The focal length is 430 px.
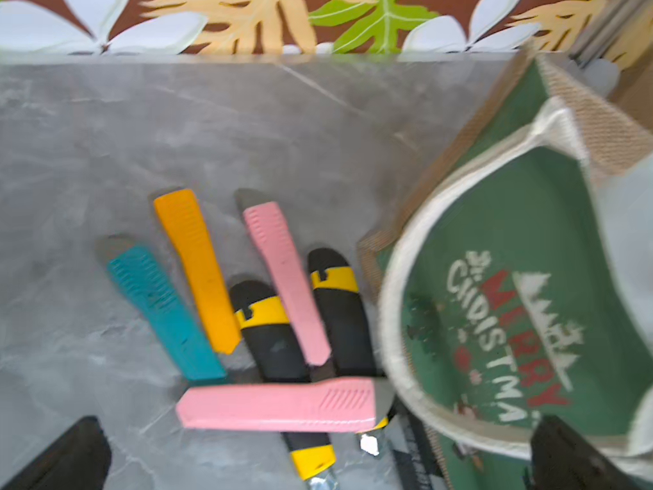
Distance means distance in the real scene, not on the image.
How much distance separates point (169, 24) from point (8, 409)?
37.5 centimetres

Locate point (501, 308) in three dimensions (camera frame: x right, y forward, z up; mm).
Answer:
(104, 266, -34)

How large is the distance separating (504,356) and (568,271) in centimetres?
7.7

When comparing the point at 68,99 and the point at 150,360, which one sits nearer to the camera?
the point at 150,360

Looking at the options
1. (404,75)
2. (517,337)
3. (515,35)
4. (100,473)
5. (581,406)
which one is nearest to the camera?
(100,473)

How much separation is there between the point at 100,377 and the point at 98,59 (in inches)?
12.40

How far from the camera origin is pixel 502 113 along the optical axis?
23.1cm

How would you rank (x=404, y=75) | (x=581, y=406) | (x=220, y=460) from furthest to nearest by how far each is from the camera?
(x=404, y=75), (x=220, y=460), (x=581, y=406)

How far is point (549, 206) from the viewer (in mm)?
216

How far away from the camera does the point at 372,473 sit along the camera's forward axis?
0.344 metres

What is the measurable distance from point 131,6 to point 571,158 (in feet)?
1.455

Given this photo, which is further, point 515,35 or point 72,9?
point 515,35

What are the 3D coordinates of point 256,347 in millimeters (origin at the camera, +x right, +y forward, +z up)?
(-55, 342, -72)

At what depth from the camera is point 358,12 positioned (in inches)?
20.50

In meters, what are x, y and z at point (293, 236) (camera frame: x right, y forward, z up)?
(-0.032, 0.408, 0.010)

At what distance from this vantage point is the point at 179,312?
338 mm

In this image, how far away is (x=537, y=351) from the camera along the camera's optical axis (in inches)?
9.61

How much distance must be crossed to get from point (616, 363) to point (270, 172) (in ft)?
1.056

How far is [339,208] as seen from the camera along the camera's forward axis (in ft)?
1.427

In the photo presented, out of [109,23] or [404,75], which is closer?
[109,23]

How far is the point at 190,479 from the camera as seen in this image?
0.310m

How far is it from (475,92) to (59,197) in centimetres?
50.9

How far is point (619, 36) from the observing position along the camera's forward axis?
666 mm
